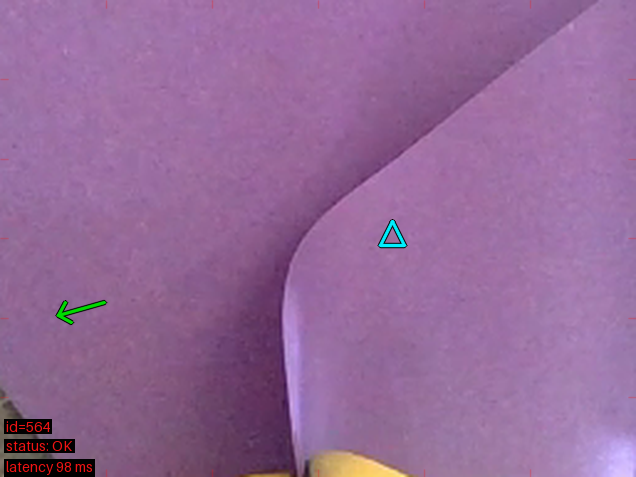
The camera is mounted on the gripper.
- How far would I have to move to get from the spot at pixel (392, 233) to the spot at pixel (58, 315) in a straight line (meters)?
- 0.038 m
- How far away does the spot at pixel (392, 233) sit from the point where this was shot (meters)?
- 0.111 m
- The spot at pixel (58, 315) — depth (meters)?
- 0.099 m
